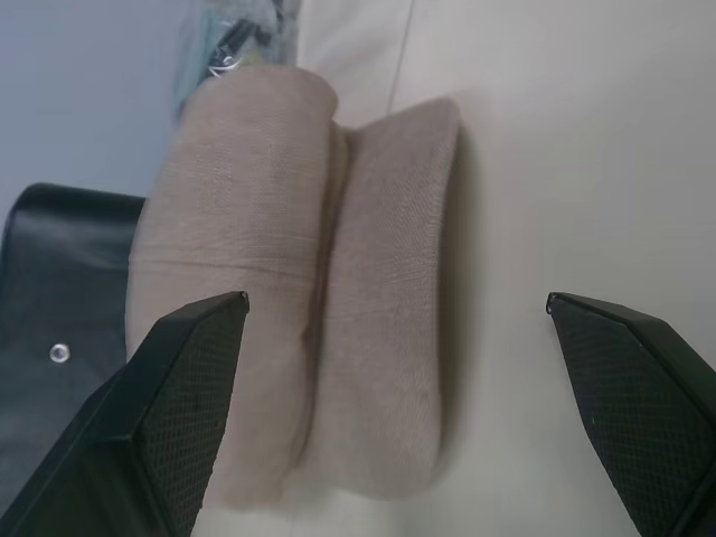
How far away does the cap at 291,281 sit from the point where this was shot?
about 0.166 meters
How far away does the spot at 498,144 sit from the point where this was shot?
about 0.147 meters
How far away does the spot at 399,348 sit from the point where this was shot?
about 0.145 meters
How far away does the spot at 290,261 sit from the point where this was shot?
about 0.166 meters
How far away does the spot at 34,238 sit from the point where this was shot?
about 0.362 meters
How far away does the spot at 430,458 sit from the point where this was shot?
about 0.137 meters
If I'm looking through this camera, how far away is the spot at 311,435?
about 0.185 meters
